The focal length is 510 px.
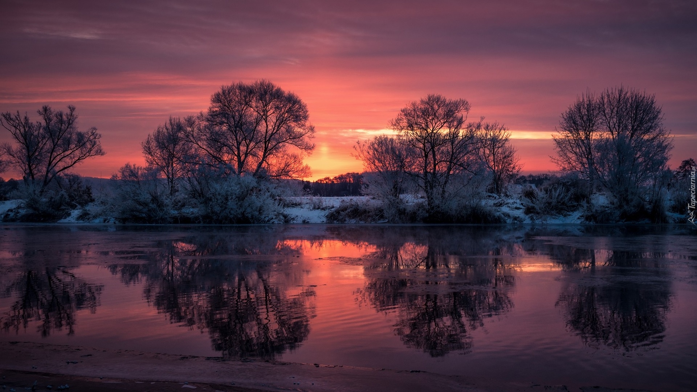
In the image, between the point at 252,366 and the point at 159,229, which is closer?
the point at 252,366

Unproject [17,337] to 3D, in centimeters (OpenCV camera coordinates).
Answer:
(-466, 199, 720)

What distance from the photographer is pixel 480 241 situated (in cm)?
2109

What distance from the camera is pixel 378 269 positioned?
13.5 metres

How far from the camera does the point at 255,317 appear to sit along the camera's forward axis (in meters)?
8.37

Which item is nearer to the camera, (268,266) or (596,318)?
(596,318)

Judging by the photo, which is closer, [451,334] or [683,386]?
[683,386]

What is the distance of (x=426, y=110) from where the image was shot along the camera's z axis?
34.7 metres

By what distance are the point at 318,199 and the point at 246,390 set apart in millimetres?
35731

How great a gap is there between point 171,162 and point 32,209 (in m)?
12.3

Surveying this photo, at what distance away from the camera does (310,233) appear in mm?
27312

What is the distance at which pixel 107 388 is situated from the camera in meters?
5.17

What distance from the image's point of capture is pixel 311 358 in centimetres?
636

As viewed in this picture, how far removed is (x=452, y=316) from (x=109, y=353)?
16.7ft

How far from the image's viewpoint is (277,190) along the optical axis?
37656mm

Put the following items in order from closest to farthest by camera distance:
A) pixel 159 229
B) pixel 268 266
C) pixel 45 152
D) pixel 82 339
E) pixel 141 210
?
pixel 82 339 → pixel 268 266 → pixel 159 229 → pixel 141 210 → pixel 45 152

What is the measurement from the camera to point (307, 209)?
1556 inches

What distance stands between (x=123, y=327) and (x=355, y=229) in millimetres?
22296

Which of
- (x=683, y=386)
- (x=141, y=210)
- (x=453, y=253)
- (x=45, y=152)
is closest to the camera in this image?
(x=683, y=386)

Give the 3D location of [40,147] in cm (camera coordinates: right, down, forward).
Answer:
(-3013, -474, 5009)

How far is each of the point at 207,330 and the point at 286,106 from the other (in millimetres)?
32136

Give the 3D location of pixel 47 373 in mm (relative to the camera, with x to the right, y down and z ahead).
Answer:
(-3318, 1956, 5637)

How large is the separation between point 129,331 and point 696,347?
7.81 m
